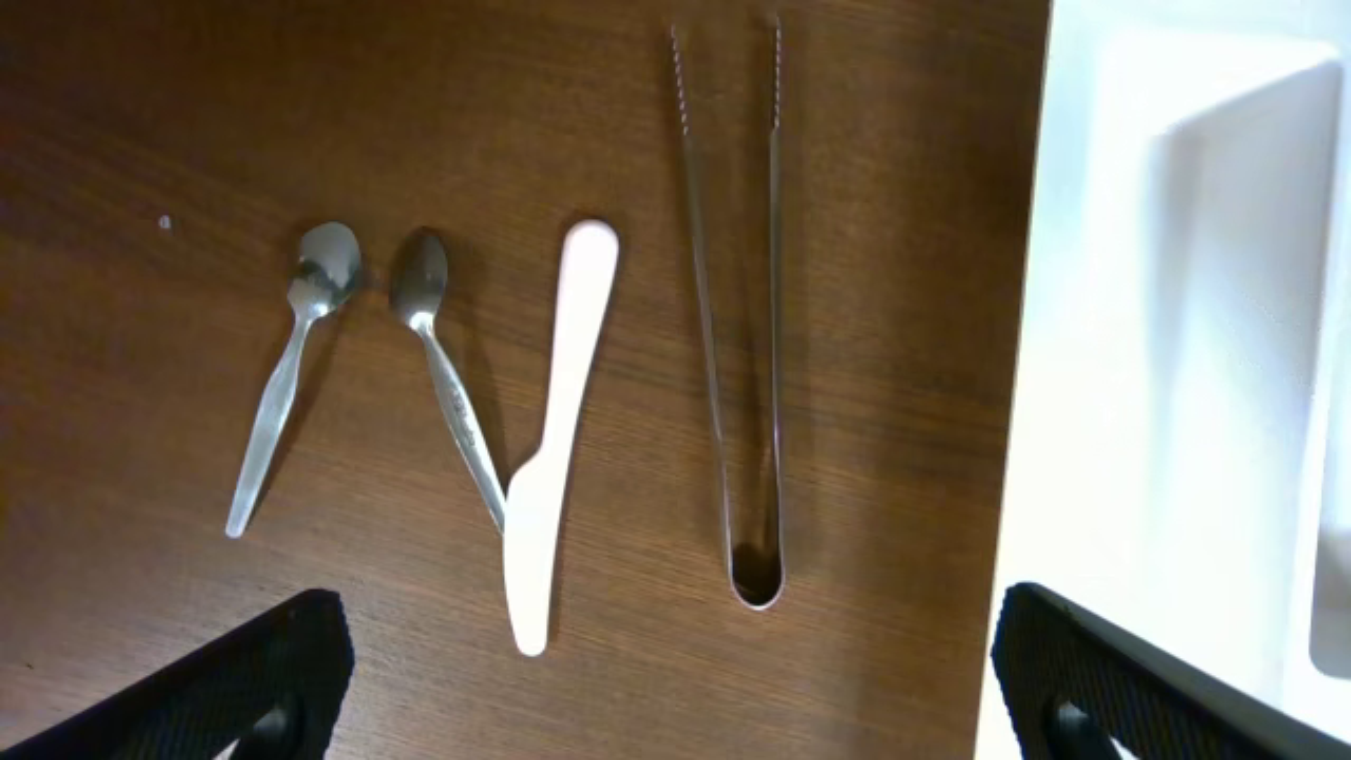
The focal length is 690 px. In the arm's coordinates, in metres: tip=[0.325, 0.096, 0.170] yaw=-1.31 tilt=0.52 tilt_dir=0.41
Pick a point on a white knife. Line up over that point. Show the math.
White knife: pixel (554, 423)
Spot straight below the gripper: (713, 492)
Offset right in the image ≈ -0.064 m
Offset up in the image ≈ 0.027 m
Image right, in the arm's axes = (cos(yaw), sin(yaw)) = (cos(-1.31), sin(-1.31)) = (0.258, -0.966)
Image up, in the arm's axes = (-sin(yaw), cos(yaw)) = (0.966, 0.258)
Move = offset right × image right + offset up × image up = -0.064 × (0.258, -0.966) + 0.027 × (0.966, 0.258) = (0.010, 0.069) m
Goal = tip + move = (0.325, 0.096) + (0.010, 0.069) = (0.335, 0.165) m
Distance to move = √(0.010² + 0.069²) = 0.070 m
Lined up already (within 0.02 m)? 0.070 ≥ 0.02, so no
